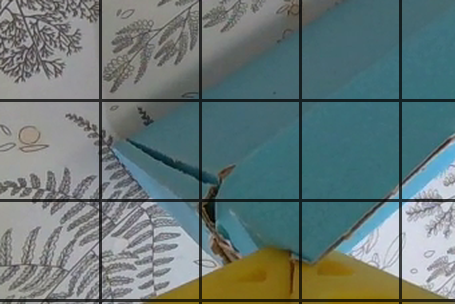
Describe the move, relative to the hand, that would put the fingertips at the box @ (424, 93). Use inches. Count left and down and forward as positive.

-1.2, -0.7, 1.4

